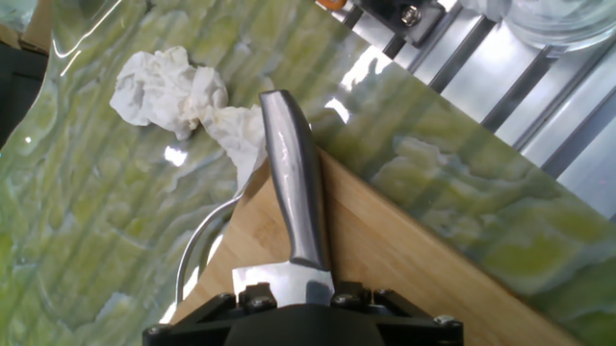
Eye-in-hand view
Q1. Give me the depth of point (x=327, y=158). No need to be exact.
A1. 0.28 m.

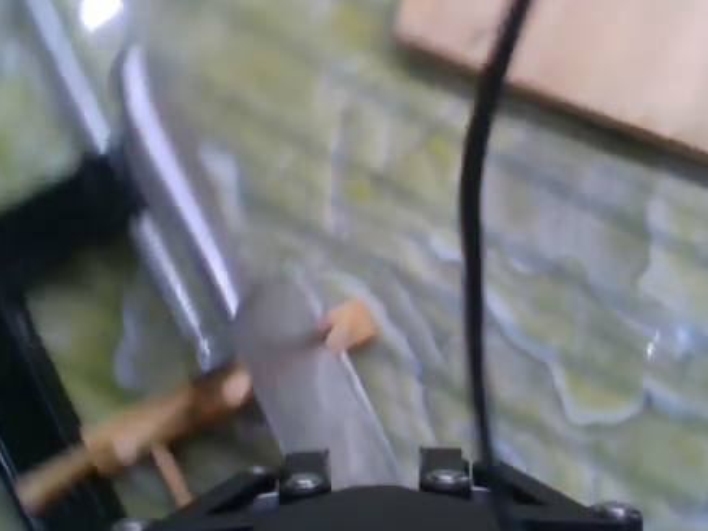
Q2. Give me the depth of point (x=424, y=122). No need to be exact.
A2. 0.39 m.

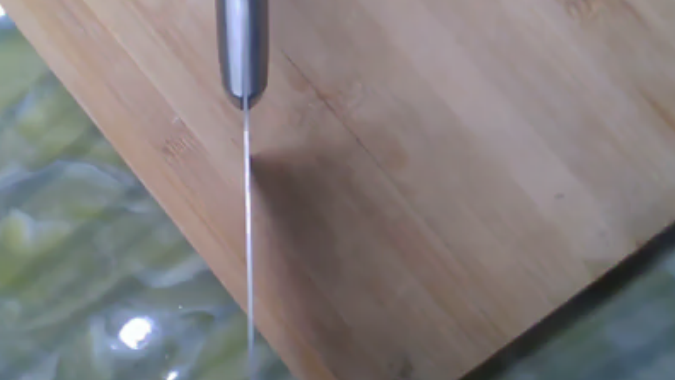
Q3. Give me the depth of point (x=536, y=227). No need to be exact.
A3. 0.35 m.

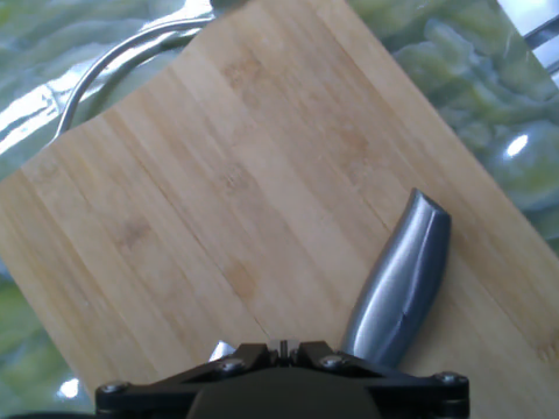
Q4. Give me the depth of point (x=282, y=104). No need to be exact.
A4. 0.28 m.

